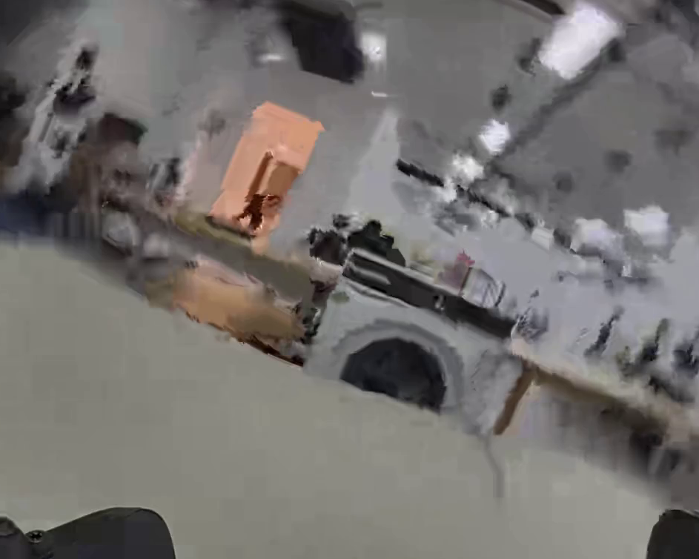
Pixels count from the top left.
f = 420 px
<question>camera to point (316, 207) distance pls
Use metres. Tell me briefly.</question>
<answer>Point (316, 207) sits 6.278 m from the camera.</answer>
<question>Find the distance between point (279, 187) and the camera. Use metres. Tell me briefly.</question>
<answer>The distance from the camera to point (279, 187) is 6.354 m.</answer>
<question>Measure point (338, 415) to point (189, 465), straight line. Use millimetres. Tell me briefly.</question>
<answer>A string stretched from point (338, 415) to point (189, 465) would measure 314 mm.</answer>
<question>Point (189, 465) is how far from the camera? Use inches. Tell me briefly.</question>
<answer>Looking through the camera, point (189, 465) is about 16.8 in away.</answer>
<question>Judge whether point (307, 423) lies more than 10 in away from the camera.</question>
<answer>Yes.</answer>
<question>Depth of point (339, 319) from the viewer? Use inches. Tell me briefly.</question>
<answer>The camera is separated from point (339, 319) by 51.7 in.</answer>
